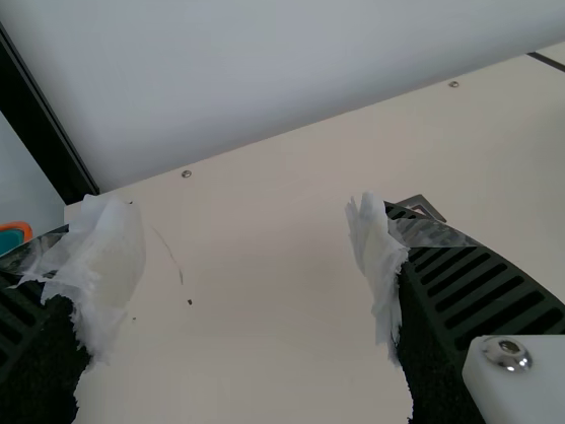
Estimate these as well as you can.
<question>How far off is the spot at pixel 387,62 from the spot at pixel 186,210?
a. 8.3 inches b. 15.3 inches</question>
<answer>b</answer>
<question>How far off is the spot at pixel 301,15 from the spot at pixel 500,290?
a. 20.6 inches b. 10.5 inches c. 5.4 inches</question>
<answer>a</answer>
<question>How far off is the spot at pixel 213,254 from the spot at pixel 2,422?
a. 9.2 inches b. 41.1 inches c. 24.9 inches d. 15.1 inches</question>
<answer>d</answer>
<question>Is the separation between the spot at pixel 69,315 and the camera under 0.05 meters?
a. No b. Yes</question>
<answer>a</answer>
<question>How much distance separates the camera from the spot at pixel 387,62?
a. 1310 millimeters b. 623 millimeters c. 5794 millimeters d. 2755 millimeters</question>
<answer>b</answer>
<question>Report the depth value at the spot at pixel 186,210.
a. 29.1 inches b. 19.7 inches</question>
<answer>b</answer>
